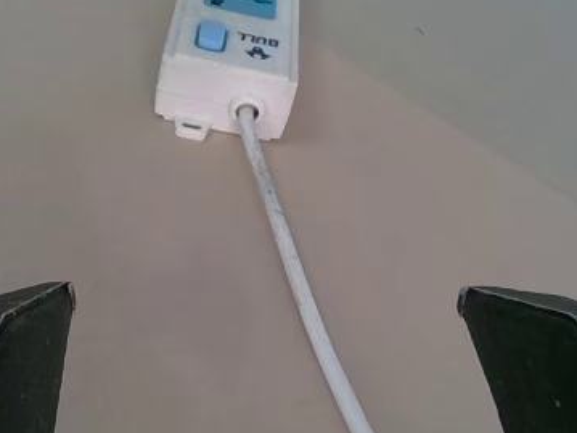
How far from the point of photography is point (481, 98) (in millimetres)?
365

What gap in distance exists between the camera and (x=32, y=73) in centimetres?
27.9

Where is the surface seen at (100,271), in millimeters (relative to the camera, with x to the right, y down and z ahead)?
(-68, 20, 225)

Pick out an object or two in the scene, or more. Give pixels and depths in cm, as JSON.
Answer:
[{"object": "strip", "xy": [235, 7], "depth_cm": 28.8}]

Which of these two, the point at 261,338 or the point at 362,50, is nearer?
the point at 261,338

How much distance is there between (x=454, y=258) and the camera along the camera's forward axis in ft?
0.906

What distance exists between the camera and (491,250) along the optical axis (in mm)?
288

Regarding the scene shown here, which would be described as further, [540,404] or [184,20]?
[184,20]

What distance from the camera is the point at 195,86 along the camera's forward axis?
0.869 feet

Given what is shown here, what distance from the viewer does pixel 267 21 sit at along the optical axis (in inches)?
11.32

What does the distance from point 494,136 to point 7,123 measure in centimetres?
24.1

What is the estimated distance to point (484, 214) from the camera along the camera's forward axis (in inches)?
11.92

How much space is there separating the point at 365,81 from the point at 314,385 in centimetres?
18.1

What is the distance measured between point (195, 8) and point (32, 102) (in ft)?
0.269

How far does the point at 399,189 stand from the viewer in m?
0.295

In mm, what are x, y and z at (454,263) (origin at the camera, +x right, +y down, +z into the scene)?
(68, 20, 274)

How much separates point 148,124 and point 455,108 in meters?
0.167

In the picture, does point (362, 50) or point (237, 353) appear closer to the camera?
point (237, 353)
